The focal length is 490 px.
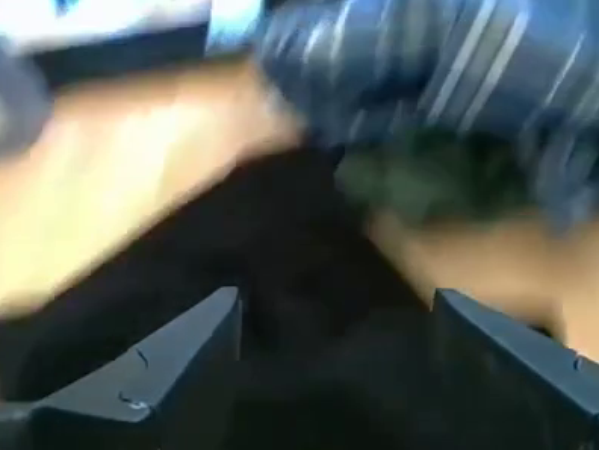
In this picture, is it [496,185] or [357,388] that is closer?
[357,388]

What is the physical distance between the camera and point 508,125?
0.906 feet

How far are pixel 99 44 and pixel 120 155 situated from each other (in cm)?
18.4

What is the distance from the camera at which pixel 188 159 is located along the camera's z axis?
1.308ft

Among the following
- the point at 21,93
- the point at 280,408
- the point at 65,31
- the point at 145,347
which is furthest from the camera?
the point at 65,31

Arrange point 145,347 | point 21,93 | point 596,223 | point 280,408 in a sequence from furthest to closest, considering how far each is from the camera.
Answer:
point 21,93, point 596,223, point 280,408, point 145,347

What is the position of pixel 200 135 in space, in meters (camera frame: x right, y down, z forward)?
(-0.085, -0.076, 0.416)

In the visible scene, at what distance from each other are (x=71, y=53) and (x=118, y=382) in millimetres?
549

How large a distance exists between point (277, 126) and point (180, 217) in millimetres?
116

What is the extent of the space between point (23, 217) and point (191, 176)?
0.462 ft

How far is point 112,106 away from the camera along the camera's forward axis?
46.2cm

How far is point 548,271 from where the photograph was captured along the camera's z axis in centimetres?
29.2

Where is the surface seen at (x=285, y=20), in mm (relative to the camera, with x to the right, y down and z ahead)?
(-10, -136, 326)

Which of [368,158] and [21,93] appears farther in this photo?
[21,93]

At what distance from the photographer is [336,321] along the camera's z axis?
11.12 inches

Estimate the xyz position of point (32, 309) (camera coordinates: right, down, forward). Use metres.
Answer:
(-0.179, 0.057, 0.319)

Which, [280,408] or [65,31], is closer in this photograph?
[280,408]

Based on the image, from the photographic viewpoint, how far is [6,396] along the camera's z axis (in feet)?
0.92

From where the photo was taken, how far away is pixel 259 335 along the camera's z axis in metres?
0.28

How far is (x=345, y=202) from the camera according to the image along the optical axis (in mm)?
341

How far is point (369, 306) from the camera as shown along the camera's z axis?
0.944 feet

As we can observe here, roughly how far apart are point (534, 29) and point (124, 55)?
0.40m

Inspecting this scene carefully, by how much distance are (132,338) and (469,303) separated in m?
0.25
